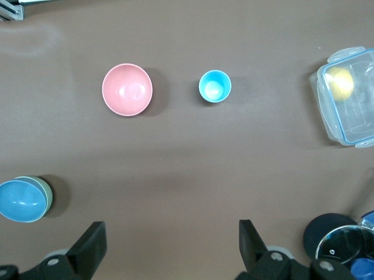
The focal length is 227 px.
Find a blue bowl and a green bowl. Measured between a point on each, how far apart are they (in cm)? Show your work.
Blue bowl: at (22, 201), depth ~ 66.0 cm
Green bowl: at (47, 190), depth ~ 64.8 cm
Gap across the image ~ 8.9 cm
Depth gap = 66.0 - 64.8 = 1.2 cm
Distance = sqrt(gap across the image**2 + depth gap**2) = sqrt(8.9**2 + 1.2**2) = 9.0 cm
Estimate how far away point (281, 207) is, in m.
0.632
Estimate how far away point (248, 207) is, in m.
0.639
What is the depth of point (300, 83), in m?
0.596
